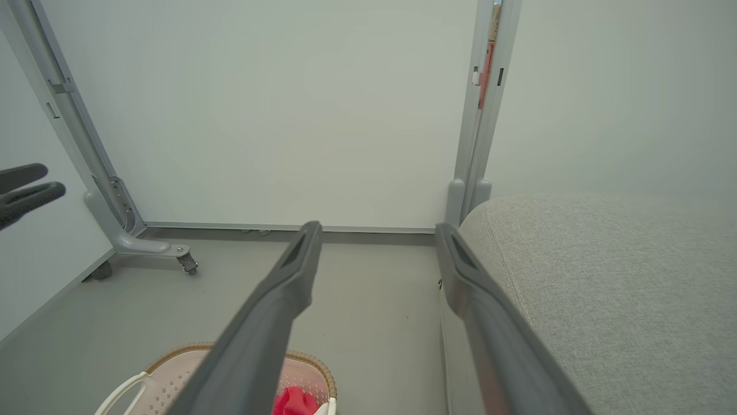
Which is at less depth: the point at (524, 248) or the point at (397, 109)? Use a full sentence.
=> From the camera's viewpoint, the closer of the point at (524, 248) and the point at (397, 109) is the point at (524, 248).
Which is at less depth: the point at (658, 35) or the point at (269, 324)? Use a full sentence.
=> From the camera's viewpoint, the closer of the point at (658, 35) and the point at (269, 324) is the point at (269, 324).
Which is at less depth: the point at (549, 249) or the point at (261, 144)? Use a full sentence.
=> From the camera's viewpoint, the closer of the point at (549, 249) and the point at (261, 144) is the point at (549, 249).
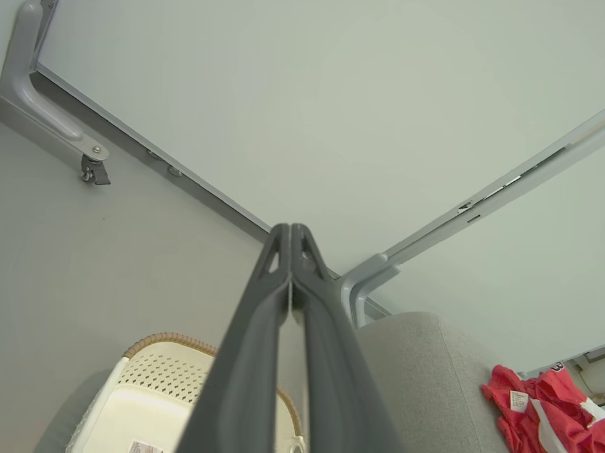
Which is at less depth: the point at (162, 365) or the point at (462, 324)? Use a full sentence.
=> From the camera's viewpoint, the closer of the point at (162, 365) and the point at (462, 324) is the point at (162, 365).
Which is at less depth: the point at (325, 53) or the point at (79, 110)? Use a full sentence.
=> From the camera's viewpoint, the closer of the point at (325, 53) and the point at (79, 110) is the point at (325, 53).
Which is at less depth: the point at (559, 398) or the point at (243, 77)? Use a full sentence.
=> From the camera's viewpoint, the closer of the point at (559, 398) and the point at (243, 77) is the point at (559, 398).
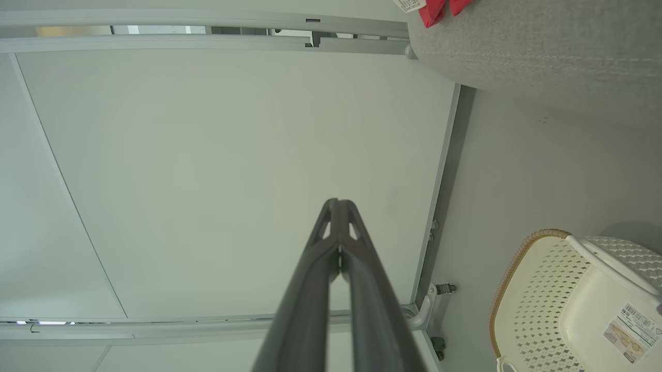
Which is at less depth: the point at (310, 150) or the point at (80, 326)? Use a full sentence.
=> From the camera's viewpoint, the closer of the point at (310, 150) and the point at (80, 326) is the point at (310, 150).
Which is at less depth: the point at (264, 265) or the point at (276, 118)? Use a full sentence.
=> From the camera's viewpoint, the closer of the point at (264, 265) and the point at (276, 118) is the point at (276, 118).
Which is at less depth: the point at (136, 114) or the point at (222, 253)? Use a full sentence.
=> From the camera's viewpoint, the closer of the point at (136, 114) and the point at (222, 253) is the point at (136, 114).
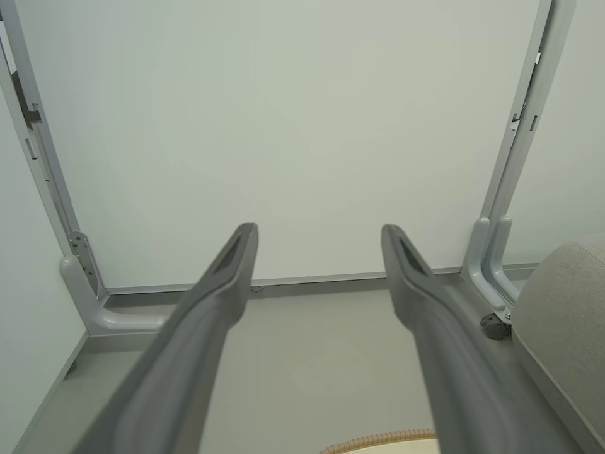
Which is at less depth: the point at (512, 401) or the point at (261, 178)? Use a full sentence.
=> From the camera's viewpoint, the closer of the point at (512, 401) and the point at (261, 178) is the point at (512, 401).
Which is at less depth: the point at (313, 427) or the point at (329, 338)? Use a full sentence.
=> From the camera's viewpoint, the closer of the point at (313, 427) and the point at (329, 338) is the point at (313, 427).
